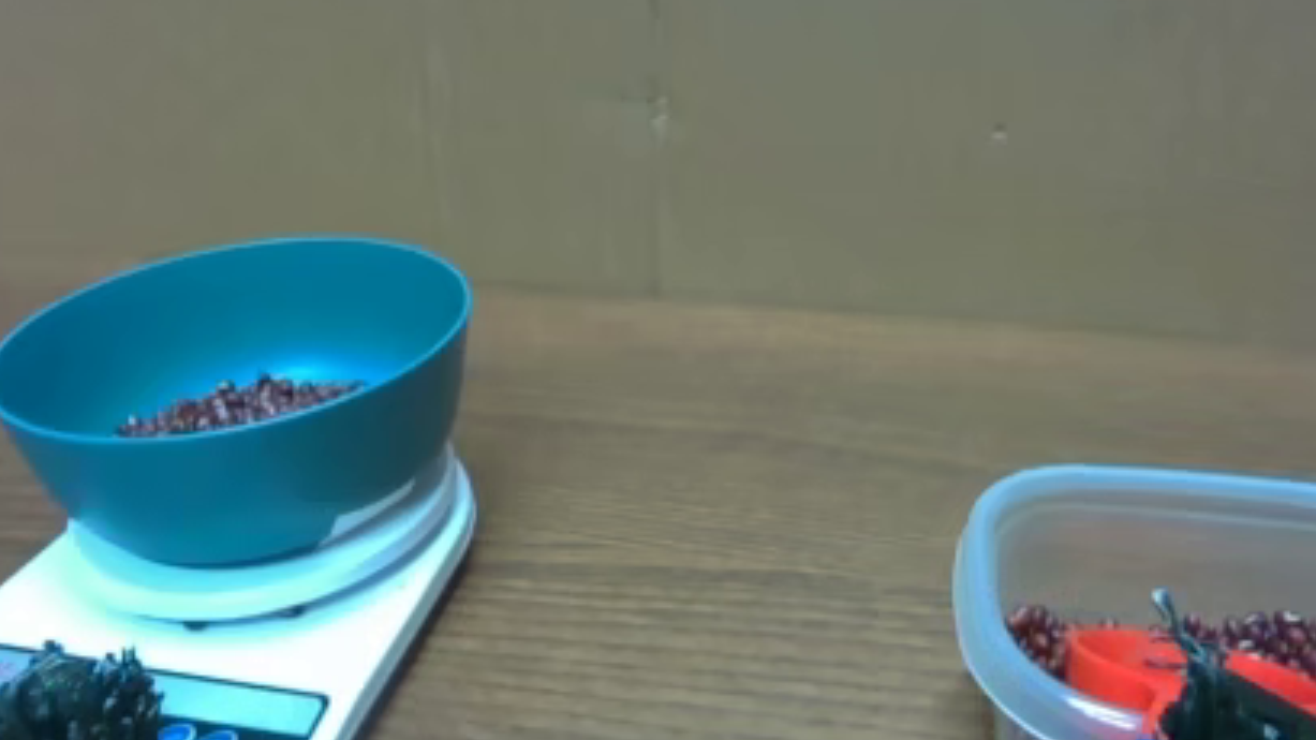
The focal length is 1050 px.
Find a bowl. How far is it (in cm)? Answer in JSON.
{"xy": [320, 307], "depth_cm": 45.5}
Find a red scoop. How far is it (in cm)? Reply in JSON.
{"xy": [1127, 664], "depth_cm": 27.8}
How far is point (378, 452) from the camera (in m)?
0.345
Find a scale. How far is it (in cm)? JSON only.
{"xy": [268, 641], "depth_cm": 34.1}
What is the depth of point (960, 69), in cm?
55.6
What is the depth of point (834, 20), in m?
0.562
